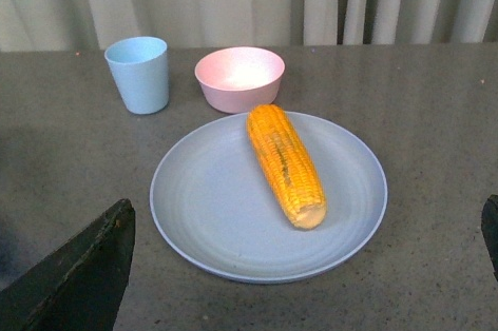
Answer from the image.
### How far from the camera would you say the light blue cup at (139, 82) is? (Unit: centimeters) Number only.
51.1

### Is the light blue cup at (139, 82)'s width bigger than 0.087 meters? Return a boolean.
False

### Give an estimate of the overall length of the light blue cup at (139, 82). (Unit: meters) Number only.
0.100

